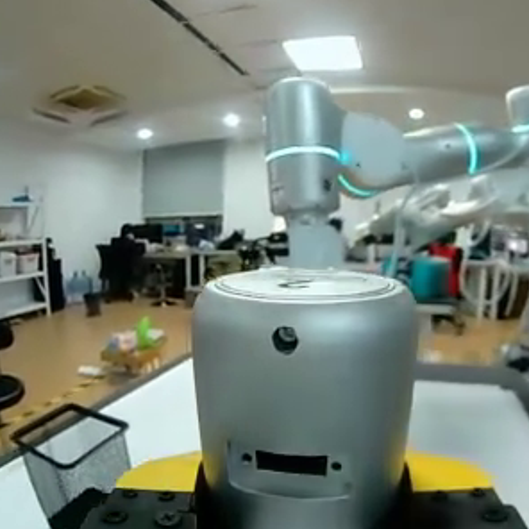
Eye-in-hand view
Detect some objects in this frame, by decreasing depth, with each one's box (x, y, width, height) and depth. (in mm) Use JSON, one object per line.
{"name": "black office chair", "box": [150, 261, 27, 46], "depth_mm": 5247}
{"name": "black office chair", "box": [105, 236, 40, 64], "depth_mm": 5157}
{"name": "black office chair", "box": [95, 243, 19, 59], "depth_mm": 5056}

